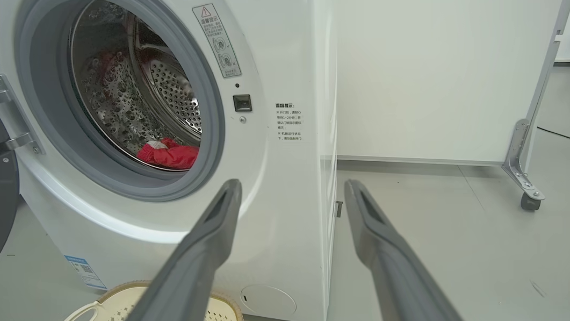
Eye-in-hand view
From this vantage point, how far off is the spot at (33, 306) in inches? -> 23.2 inches
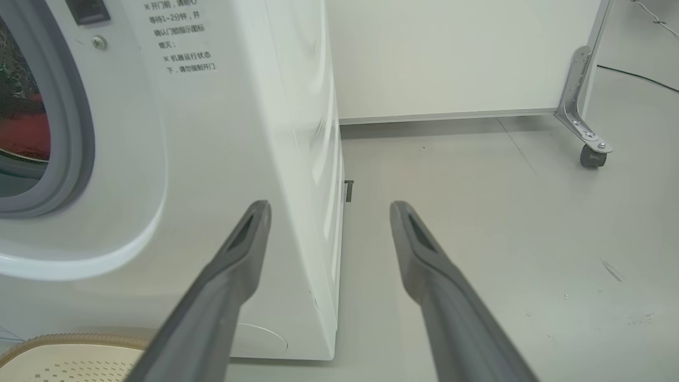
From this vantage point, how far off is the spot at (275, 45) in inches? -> 8.4 inches
